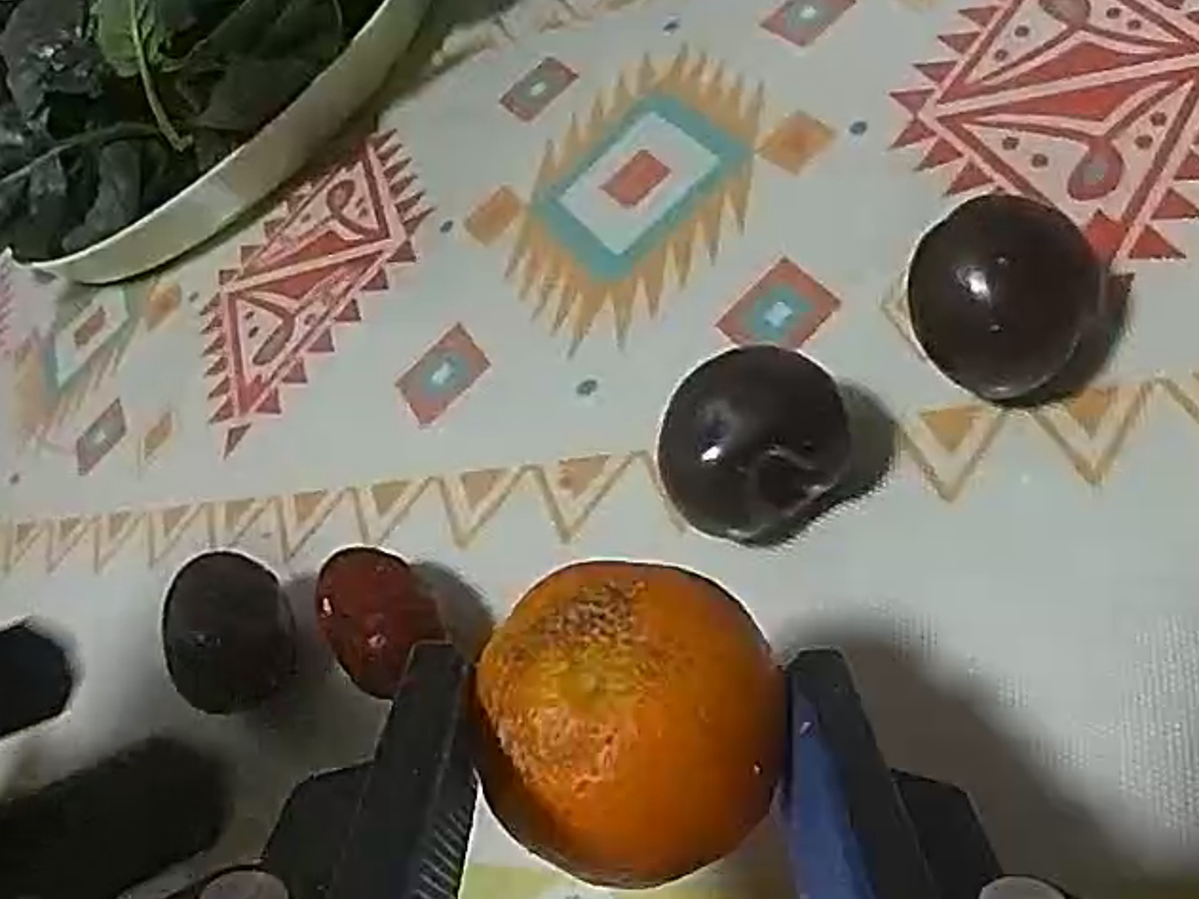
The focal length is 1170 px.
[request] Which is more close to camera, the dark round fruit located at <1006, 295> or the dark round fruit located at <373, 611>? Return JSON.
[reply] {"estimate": "dark round fruit located at <1006, 295>"}
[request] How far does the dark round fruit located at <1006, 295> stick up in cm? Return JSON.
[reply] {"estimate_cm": 2.5}
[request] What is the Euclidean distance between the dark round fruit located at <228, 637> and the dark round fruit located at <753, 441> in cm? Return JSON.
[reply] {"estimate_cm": 9.5}
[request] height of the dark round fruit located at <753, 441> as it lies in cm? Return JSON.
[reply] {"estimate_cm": 2.3}
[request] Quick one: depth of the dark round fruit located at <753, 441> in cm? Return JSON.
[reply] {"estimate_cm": 15.9}
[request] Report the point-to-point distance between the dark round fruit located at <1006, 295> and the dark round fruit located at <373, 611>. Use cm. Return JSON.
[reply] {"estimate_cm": 10.6}
